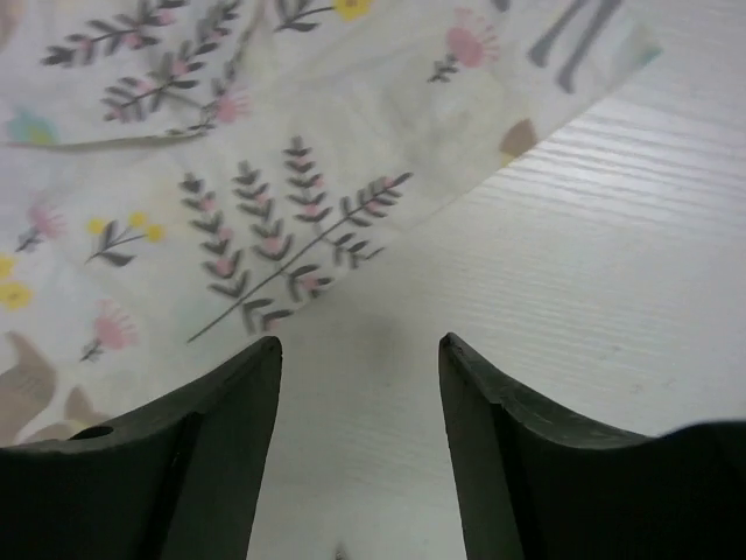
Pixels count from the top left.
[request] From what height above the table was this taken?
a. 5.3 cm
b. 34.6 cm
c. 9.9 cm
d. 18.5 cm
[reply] d.
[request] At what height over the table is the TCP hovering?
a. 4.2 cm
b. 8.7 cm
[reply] a.
